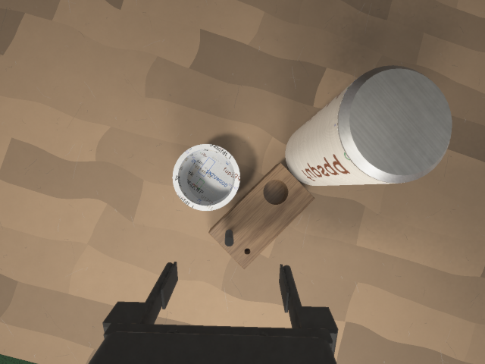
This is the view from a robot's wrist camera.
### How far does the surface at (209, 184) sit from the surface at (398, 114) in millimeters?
165 millimeters

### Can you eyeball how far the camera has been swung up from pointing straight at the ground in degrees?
4 degrees

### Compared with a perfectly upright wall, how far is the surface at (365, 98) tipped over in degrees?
90 degrees

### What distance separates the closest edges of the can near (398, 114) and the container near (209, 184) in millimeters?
53 millimeters

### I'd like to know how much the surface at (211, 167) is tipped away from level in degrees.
0 degrees

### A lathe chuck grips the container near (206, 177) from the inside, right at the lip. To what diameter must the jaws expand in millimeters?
49 millimeters

